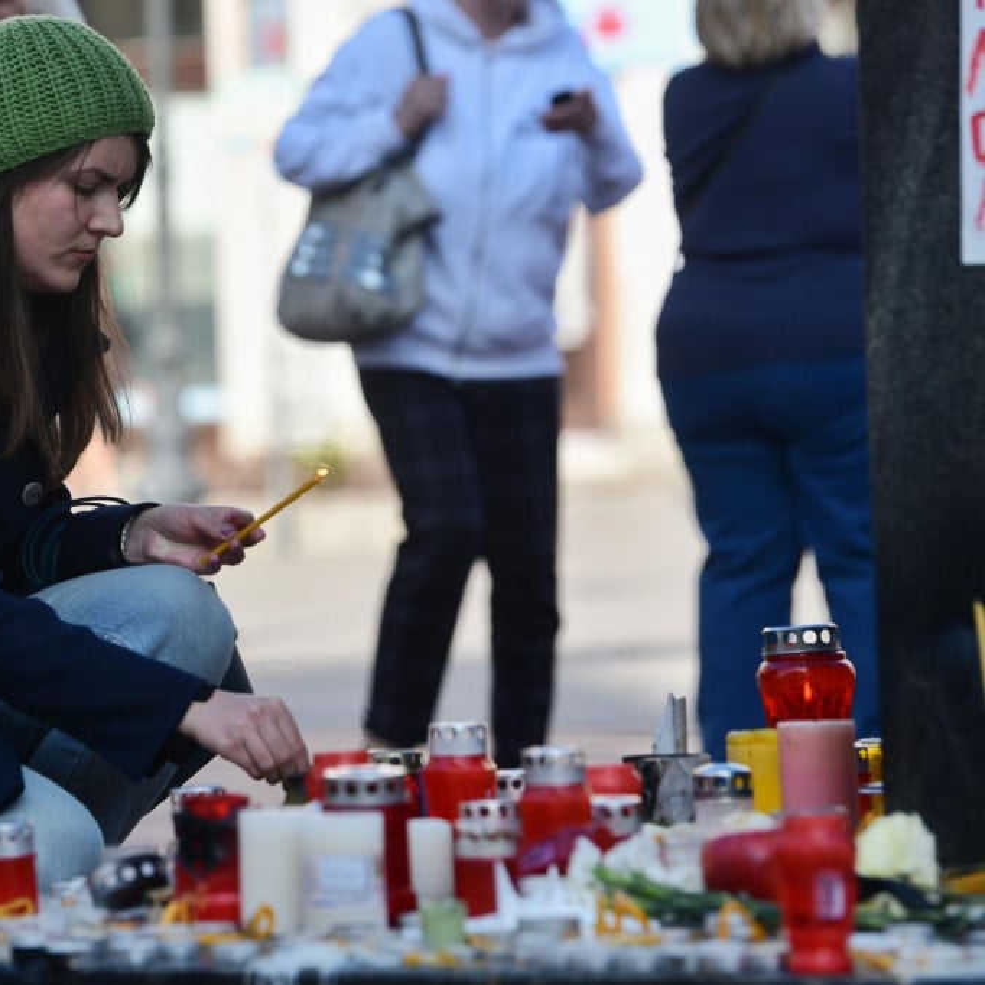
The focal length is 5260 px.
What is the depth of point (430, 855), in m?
5.44
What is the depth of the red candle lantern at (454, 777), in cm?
612.1
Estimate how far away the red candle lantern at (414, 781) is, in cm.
646.1
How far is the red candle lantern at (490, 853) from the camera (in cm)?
541.8
